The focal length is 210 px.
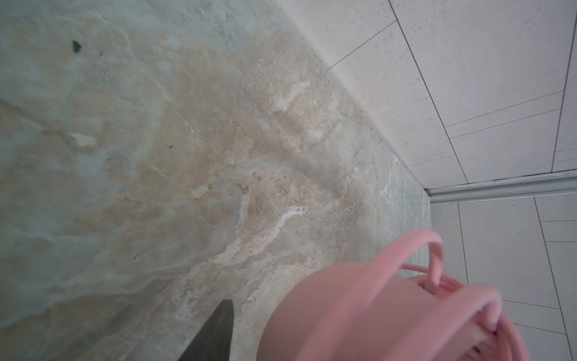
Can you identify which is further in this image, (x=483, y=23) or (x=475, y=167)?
(x=475, y=167)

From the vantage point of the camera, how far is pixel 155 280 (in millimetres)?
96

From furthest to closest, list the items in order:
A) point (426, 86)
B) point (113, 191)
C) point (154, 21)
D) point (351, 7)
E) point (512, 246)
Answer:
point (512, 246)
point (426, 86)
point (351, 7)
point (154, 21)
point (113, 191)

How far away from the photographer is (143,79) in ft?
0.357

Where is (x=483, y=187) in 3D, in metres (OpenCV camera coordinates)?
(0.449, 0.016, 0.503)

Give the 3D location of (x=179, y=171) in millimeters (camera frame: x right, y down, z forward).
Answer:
(-61, -5, 113)

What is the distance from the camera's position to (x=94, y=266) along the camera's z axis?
0.082 m

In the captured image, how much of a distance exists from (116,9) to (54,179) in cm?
8.6

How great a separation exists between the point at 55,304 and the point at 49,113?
71 mm

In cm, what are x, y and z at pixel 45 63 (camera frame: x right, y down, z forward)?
(-10.1, -4.5, 8.3)

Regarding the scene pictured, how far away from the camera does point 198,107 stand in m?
0.129

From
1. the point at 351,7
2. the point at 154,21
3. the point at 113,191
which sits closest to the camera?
the point at 113,191

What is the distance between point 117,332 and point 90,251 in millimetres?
35

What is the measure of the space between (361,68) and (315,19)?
8.7 centimetres

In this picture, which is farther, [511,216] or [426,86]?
[511,216]

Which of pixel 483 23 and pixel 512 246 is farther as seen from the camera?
pixel 512 246

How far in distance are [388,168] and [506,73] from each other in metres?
0.166

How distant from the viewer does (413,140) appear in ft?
1.337

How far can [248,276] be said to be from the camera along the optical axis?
13.3 centimetres

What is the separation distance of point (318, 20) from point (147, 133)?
225 millimetres

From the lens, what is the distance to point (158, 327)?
94 millimetres

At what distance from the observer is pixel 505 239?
46.2 centimetres

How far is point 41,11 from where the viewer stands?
8.6cm
